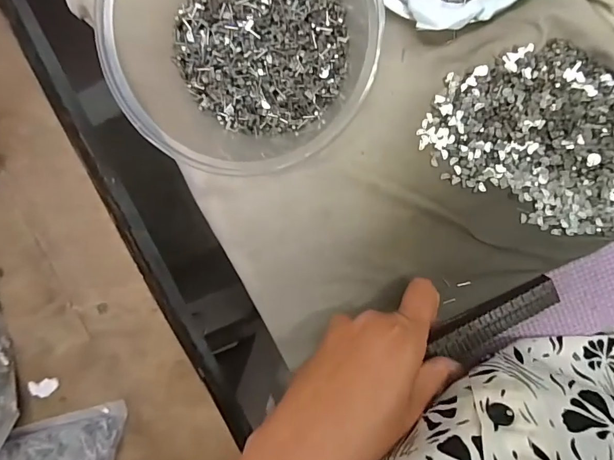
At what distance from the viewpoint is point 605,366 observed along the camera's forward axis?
10.56 inches

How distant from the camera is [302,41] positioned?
0.759 ft

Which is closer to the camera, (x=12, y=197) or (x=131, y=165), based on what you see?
(x=12, y=197)

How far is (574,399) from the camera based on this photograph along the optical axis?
20.8 cm

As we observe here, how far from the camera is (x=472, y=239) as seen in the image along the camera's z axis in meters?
0.271

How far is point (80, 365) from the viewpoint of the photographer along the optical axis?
12.00 inches

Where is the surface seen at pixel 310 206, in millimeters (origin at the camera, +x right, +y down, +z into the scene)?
(3, -17, 282)

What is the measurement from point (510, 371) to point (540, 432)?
3.9cm

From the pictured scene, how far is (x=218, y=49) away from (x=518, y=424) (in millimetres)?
255

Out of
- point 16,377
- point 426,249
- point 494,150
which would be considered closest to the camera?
point 494,150

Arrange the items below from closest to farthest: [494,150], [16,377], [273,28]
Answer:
[273,28] < [494,150] < [16,377]

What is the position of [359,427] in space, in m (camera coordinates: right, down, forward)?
(0.026, 0.093, 0.206)

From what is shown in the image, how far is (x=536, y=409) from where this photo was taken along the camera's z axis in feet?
0.678

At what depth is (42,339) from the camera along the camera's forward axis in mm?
303

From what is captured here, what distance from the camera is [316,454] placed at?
204 mm

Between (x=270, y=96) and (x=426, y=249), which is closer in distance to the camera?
(x=270, y=96)

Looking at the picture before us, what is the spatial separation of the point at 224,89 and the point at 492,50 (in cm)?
16.9

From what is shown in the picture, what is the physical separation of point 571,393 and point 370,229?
0.143 m

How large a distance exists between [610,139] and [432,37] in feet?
0.422

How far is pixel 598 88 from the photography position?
0.750 feet

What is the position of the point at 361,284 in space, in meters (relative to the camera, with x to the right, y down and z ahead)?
(0.039, 0.036, 0.286)

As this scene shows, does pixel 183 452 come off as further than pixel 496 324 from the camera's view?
Yes

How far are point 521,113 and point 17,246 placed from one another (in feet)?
1.095
